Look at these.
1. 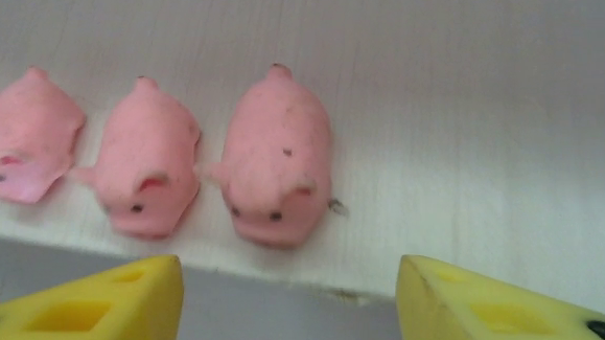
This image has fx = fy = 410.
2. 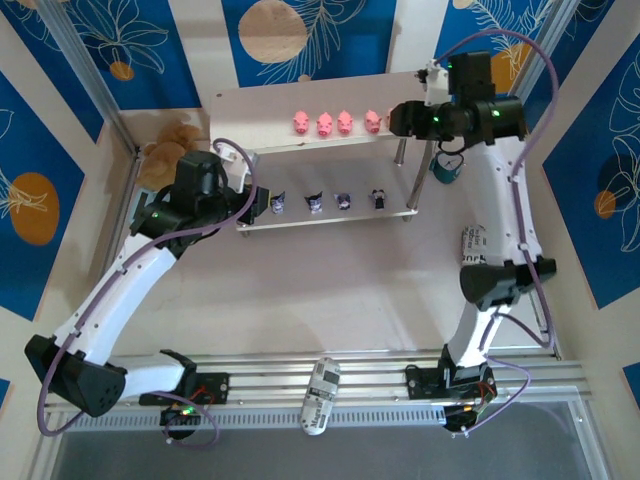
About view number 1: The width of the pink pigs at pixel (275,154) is 3.3cm.
